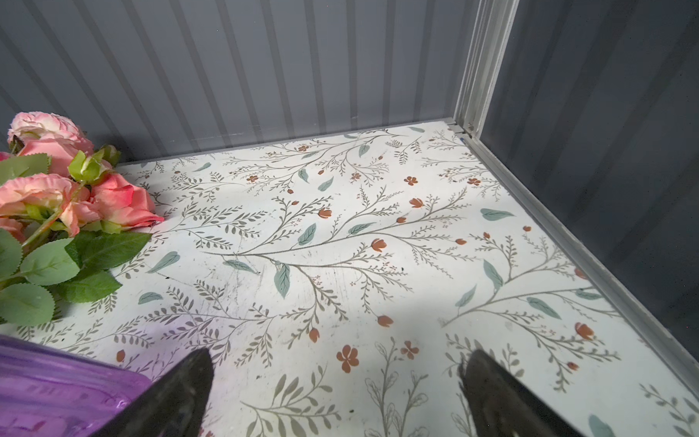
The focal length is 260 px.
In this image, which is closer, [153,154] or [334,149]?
[334,149]

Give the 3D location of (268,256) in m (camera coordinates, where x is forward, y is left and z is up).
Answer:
(0.262, 0.084, -0.036)

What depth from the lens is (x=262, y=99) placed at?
0.41 metres

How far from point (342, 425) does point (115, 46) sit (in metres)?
0.50

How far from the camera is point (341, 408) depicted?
173 millimetres

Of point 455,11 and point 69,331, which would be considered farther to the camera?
point 455,11

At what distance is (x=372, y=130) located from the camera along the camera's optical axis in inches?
16.90

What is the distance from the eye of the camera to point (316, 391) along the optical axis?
18.0cm

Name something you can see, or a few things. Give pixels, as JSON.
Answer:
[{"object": "purple vase", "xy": [53, 383]}]

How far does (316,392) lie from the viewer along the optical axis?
0.588 ft

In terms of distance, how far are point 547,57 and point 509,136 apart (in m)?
0.10

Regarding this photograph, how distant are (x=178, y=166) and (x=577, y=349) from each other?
49.4 centimetres

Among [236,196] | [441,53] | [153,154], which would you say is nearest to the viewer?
[236,196]

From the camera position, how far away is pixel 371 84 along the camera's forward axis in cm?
42.1

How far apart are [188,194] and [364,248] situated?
0.25 meters

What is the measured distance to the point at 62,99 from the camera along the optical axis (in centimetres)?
36.7

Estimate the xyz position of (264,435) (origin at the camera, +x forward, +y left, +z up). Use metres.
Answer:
(0.163, 0.054, -0.128)

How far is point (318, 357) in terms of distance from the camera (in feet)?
0.64
